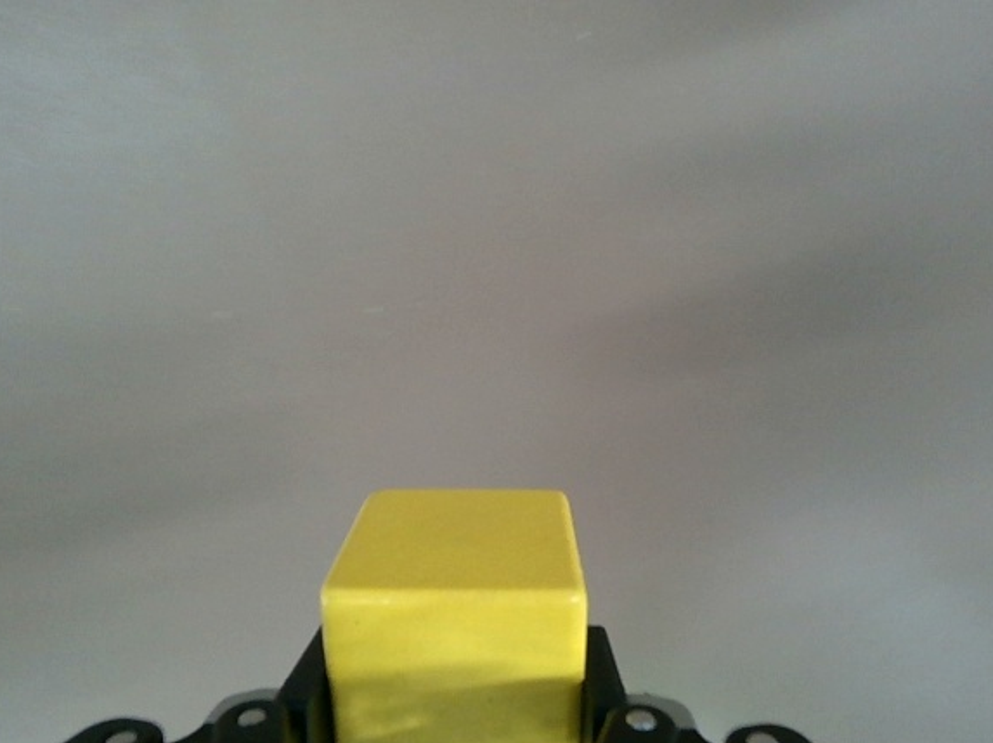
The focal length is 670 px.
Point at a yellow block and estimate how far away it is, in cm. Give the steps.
Location: (456, 615)
Edges: (324, 646), (584, 646)
Span in the image = 584 - 324 = 260 px
Physical span: about 5.3 cm
Distance = focal length * physical span / span in the image = 670 * 5.3 / 260 = 13.7 cm
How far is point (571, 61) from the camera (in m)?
0.391
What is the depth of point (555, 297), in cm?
45.3
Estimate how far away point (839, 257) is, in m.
0.455
